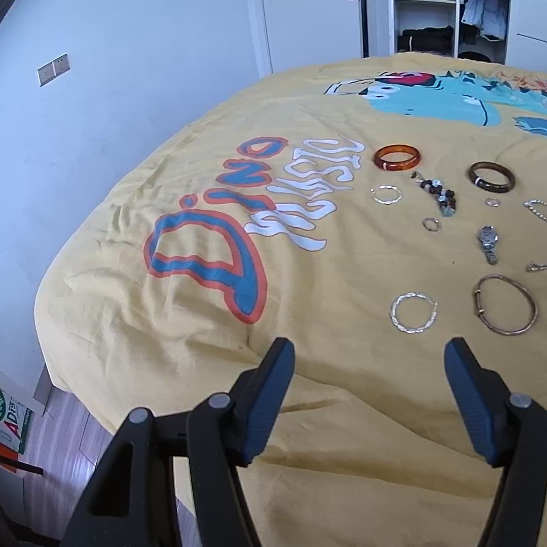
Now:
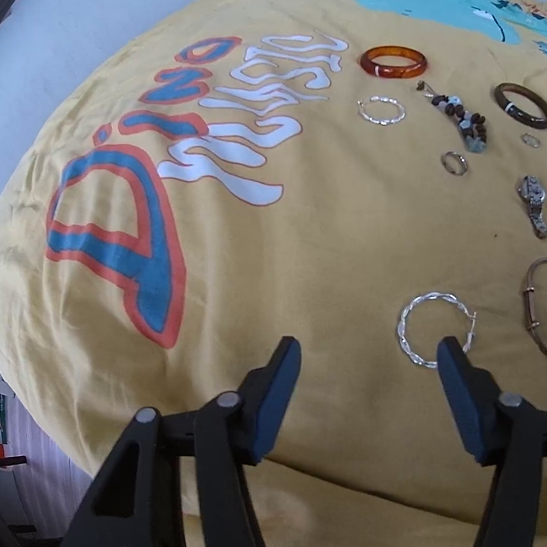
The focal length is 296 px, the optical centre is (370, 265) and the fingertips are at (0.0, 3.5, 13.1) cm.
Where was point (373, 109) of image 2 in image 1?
[381, 194]
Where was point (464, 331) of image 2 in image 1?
[430, 312]
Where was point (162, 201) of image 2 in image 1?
[249, 246]
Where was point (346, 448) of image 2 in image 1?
[361, 372]
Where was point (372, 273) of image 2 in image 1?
[377, 284]
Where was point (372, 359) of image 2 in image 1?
[375, 327]
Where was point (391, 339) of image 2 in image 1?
[386, 318]
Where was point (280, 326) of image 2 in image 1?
[323, 311]
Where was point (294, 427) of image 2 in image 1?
[330, 359]
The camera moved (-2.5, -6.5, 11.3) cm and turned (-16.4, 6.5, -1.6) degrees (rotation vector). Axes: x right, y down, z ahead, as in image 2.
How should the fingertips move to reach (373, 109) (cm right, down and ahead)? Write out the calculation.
Match in image 1: (381, 194)
Lens distortion: large, but it has little effect on this depth
Without the rotation = (381, 194) rotated by (16.4, -6.5, 1.6) degrees = (350, 94)
Shift in x = 350 - 373 = -23 px
Pixels from centre = 350 - 370 = -20 px
Depth = (focal length · move right - pixels from centre · move ahead) / shift = (296 · (-2.5) - (-20) · 11.3) / (-23) = (-740 - (-226)) / (-23) = -514 / (-23) = 22.3 cm
Right of the camera ≈ 0.3 cm
Down from the camera ≈ -13.0 cm
From the fingertips = (right, down, depth) - fingertips = (0.3, -13.0, 22.3) - (0.0, 3.5, 13.1) = (0.3, -16.5, 9.2) cm
If I closed now, would that point be between the fingertips? no
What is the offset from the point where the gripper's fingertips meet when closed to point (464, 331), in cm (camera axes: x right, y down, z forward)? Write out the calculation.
Match in image 1: (430, 312)
Lens distortion: small
Without the rotation = (430, 312) rotated by (16.4, -6.5, 1.6) degrees = (395, 228)
Shift in y = 228 - 331 = -103 px
Pixels from centre = 228 - 265 = -37 px
Depth = (focal length · move down - pixels from centre · move ahead) / shift = (296 · (-6.5) - (-37) · 11.3) / (-103) = (-1924 - (-418.1)) / (-103) = -1505.9 / (-103) = 14.6 cm
Right of the camera ≈ 4.9 cm
Down from the camera ≈ 3.4 cm
From the fingertips = (right, down, depth) - fingertips = (4.9, 3.4, 14.6) - (0.0, 3.5, 13.1) = (4.9, -0.1, 1.5) cm
If I closed now, would that point be between the fingertips? maybe
